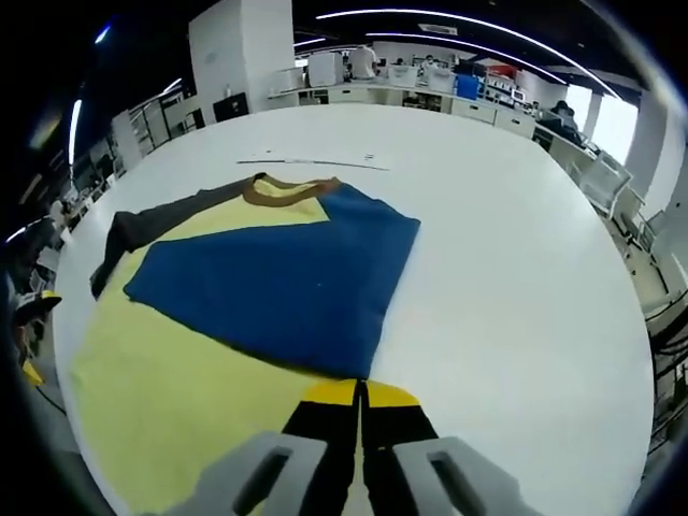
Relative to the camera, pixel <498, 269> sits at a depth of 7 inches.
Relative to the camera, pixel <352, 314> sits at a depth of 6 inches.
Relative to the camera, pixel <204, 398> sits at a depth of 4 inches.
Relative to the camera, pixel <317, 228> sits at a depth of 8 inches.
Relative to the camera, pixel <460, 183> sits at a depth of 11 inches.
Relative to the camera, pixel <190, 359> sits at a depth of 5 inches.
